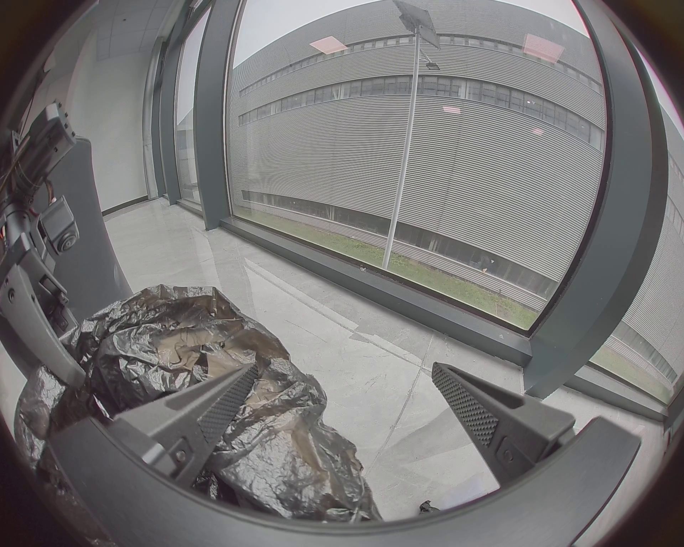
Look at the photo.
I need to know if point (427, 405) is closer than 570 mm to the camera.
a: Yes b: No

a

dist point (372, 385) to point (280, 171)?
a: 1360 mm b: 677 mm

b

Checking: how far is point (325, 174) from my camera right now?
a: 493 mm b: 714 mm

a

